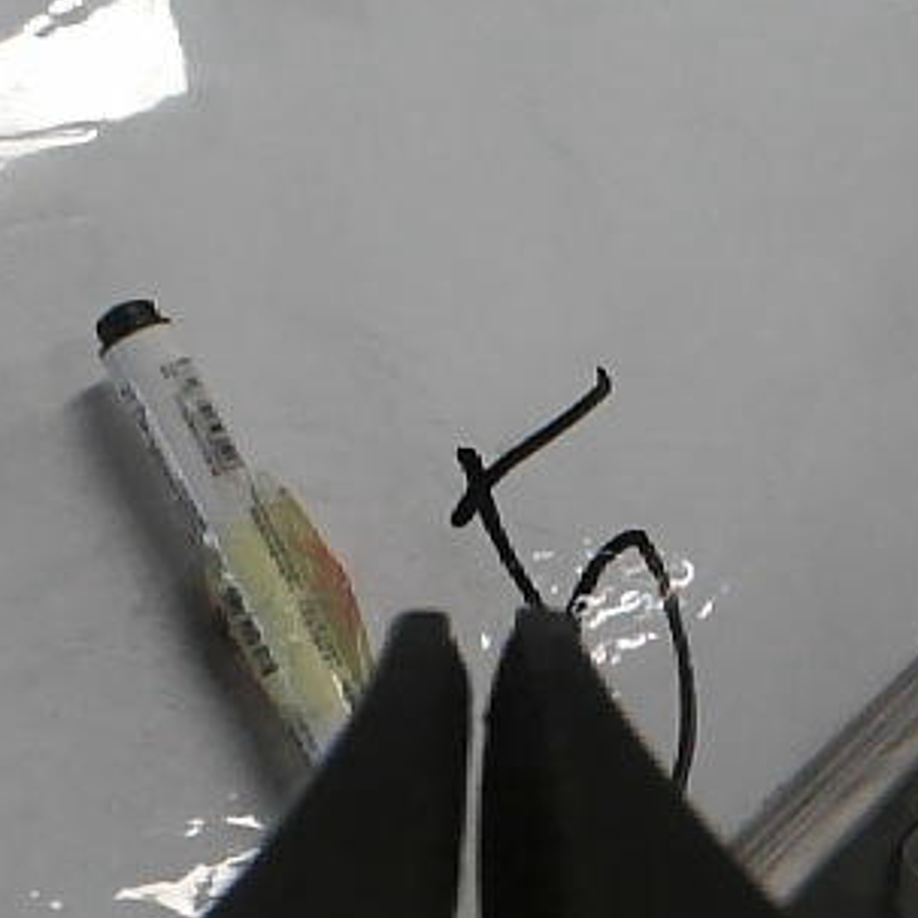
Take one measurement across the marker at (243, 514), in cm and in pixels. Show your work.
Real size ≈ 2.1 cm
Opposite edges: (194, 542), (287, 490)
Apparent size = √((287 - 194)² + (542 - 490)²) = 107 px
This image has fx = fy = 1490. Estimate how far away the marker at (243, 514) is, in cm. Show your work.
Distance = focal length · real size / apparent size = 1490 · 2.1 / 107 = 29.2 cm
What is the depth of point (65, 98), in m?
0.327
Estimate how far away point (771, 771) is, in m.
0.348
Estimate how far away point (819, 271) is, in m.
0.415
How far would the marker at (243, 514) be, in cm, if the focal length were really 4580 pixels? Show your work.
Distance = focal length · real size / apparent size = 4580 · 2.1 / 107 = 89.9 cm
